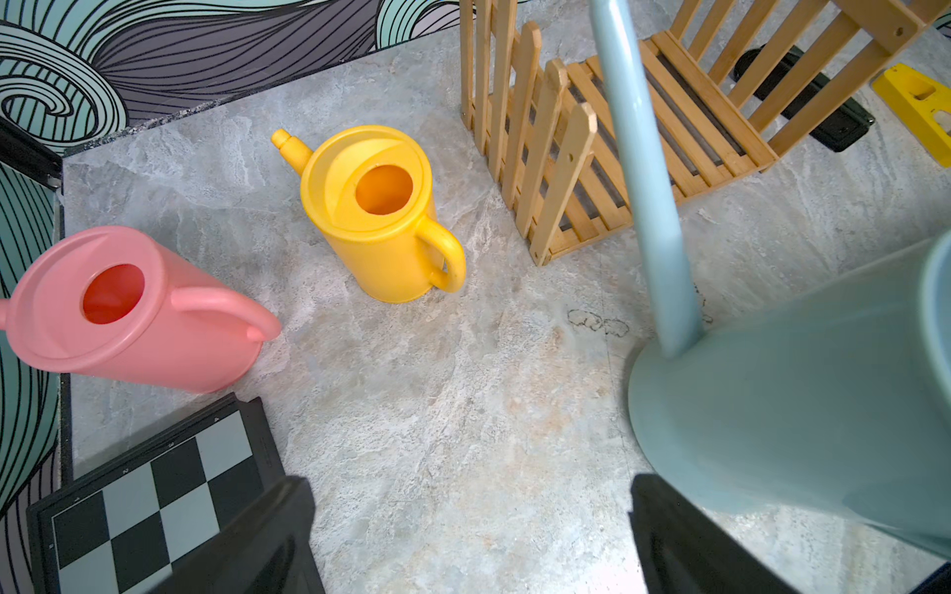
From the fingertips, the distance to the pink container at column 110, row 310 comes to 28.5 centimeters.
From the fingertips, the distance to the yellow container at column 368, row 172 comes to 21.4 centimeters.
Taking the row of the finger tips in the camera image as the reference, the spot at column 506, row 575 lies below it.
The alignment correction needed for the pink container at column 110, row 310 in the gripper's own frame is 24.8 centimeters left and 2.0 centimeters down.
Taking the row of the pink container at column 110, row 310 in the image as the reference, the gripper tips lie below it.
